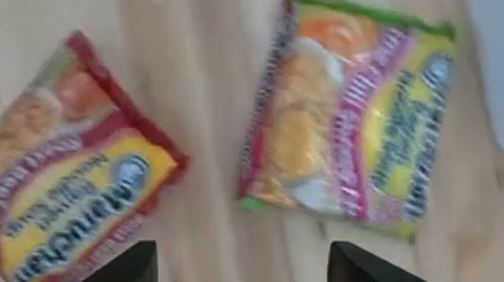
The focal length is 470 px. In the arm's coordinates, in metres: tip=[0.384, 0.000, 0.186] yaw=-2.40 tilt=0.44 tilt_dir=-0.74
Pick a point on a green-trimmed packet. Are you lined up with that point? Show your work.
Green-trimmed packet: pixel (337, 158)
Where the gripper would land: (233, 235)
Offset right in the image: about 0.060 m
Offset up in the image: about 0.044 m
Image right, in the arm's axes = (cos(yaw), sin(yaw)) = (cos(-2.40), sin(-2.40)) = (-0.737, -0.675)
Image up, in the arm's axes = (-sin(yaw), cos(yaw)) = (0.675, -0.737)
Move = offset right * image right + offset up * image up = 0.060 * (-0.737, -0.675) + 0.044 * (0.675, -0.737) = (-0.015, -0.073) m
Target = tip + move = (0.384, 0.000) + (-0.015, -0.073) = (0.369, -0.073) m
Distance to move = sqrt((-0.015)^2 + (-0.073)^2) = 0.075 m
Lined up (within 0.02 m)? 0.075 >= 0.02, so no
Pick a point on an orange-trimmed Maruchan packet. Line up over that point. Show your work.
Orange-trimmed Maruchan packet: pixel (46, 196)
Where the gripper would land: (233, 235)
Offset right in the image: about -0.104 m
Offset up in the image: about 0.023 m
Image right, in the arm's axes = (cos(yaw), sin(yaw)) = (cos(-2.40), sin(-2.40)) = (-0.737, -0.675)
Image up, in the arm's axes = (-sin(yaw), cos(yaw)) = (0.675, -0.737)
Move = offset right * image right + offset up * image up = -0.104 * (-0.737, -0.675) + 0.023 * (0.675, -0.737) = (0.092, 0.053) m
Target = tip + move = (0.384, 0.000) + (0.092, 0.053) = (0.476, 0.053) m
Distance to move = sqrt(0.092^2 + 0.053^2) = 0.106 m
Already lined up (within 0.02 m)? 0.106 >= 0.02, so no
